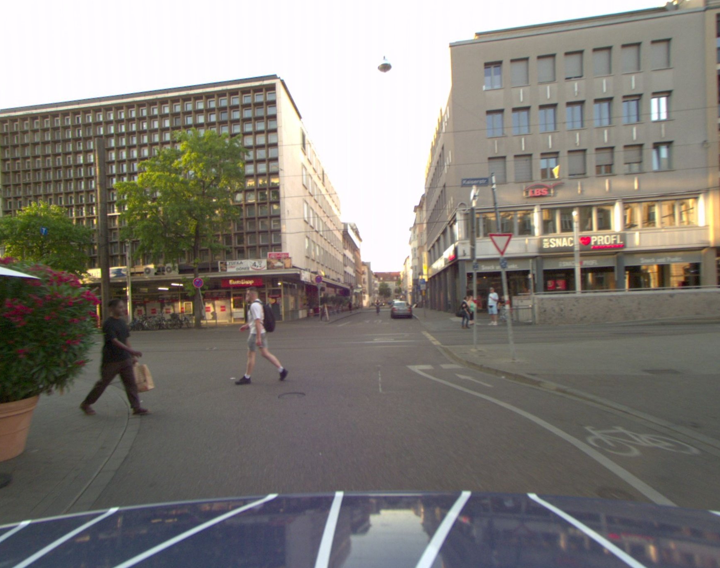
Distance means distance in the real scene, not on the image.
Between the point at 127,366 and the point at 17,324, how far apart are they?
222cm

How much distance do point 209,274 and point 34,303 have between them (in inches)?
922

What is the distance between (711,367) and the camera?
297 inches

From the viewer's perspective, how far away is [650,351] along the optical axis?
9.42 m

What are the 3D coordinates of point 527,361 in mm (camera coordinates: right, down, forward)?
(3751, 1765, 8632)

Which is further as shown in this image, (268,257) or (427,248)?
(427,248)

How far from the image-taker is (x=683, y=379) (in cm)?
676

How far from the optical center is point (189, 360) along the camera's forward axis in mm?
11161

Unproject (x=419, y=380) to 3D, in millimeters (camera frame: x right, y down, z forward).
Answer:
(1146, 1914, 7344)

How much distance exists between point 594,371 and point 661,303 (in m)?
13.9

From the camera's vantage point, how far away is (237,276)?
2574cm

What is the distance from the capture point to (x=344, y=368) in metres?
8.82

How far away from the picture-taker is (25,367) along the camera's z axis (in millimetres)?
3312

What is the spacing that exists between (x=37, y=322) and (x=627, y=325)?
2010 centimetres

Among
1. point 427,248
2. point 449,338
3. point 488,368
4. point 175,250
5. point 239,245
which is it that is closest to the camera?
point 488,368

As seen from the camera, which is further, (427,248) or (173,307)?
(427,248)

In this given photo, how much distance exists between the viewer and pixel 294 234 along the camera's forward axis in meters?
28.8

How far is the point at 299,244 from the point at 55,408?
27031 mm

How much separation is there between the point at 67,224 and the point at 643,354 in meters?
31.9

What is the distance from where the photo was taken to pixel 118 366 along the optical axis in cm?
506

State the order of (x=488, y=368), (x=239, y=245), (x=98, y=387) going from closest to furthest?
(x=98, y=387) < (x=488, y=368) < (x=239, y=245)

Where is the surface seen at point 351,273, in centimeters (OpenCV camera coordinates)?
(-177, -176, 6837)

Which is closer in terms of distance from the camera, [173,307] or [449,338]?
[449,338]
